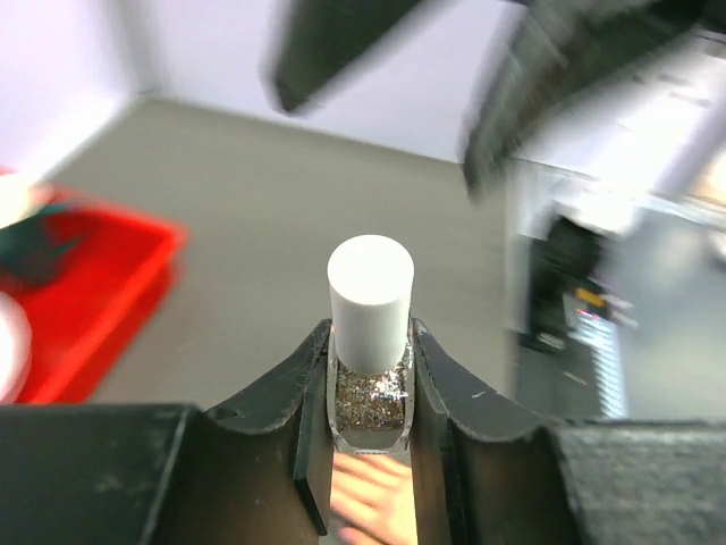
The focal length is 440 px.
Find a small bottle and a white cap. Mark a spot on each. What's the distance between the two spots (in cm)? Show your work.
Small bottle: at (369, 392), depth: about 10.1 cm
White cap: at (369, 267), depth: about 8.2 cm
Difference in the image plane: about 2.8 cm
Depth difference = 10.1 - 8.2 = 1.9 cm
Straight-line distance = sqrt(difference in the image plane^2 + depth difference^2) = sqrt(2.8^2 + 1.9^2) = 3.4 cm
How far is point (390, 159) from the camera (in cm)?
78.3
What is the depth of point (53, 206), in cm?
48.5
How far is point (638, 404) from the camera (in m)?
0.517
